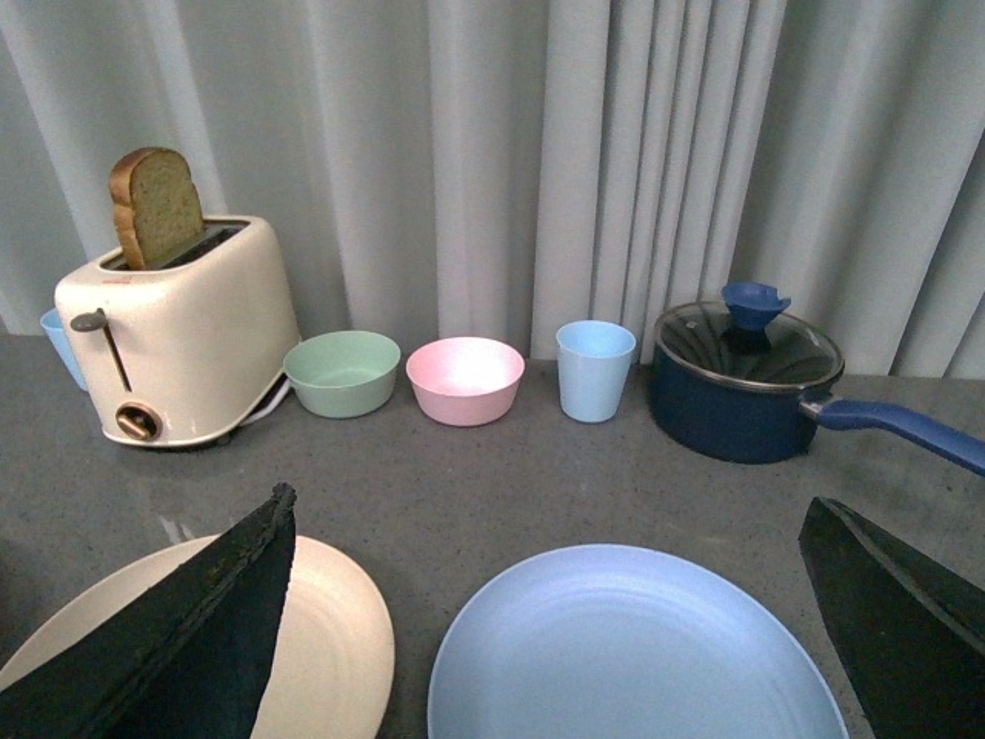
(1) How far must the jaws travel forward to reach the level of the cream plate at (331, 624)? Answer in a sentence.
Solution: It's 18.0 centimetres.
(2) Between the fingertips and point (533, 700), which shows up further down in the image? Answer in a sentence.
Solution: Point (533, 700) is further down in the image.
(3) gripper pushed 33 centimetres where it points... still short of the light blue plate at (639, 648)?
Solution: no
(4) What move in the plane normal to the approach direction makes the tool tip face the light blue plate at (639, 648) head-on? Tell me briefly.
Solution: Just 8.3 centimetres right and 26.8 centimetres down.
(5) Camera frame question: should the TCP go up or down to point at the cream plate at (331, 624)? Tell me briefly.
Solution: Down, in its own frame.
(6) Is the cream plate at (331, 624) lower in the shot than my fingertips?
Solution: Yes.
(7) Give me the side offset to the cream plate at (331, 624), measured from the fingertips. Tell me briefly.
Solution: From here, 11.1 centimetres left.
